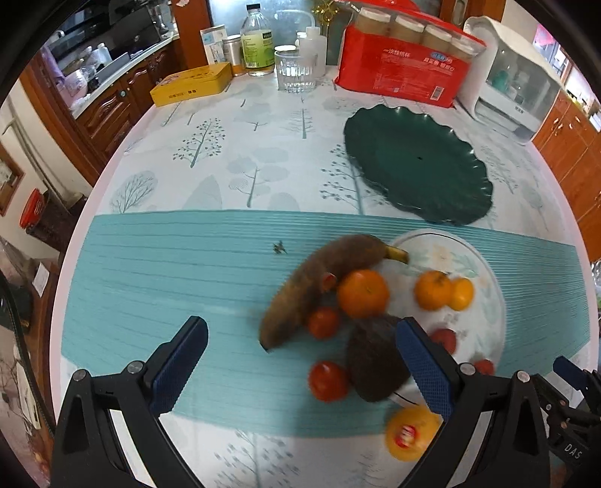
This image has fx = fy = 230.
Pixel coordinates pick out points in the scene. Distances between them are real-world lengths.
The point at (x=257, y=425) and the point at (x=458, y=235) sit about 31 cm from each other.
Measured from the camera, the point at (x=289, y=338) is 18 cm away.
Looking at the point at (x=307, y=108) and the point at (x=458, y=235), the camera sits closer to the point at (x=458, y=235).
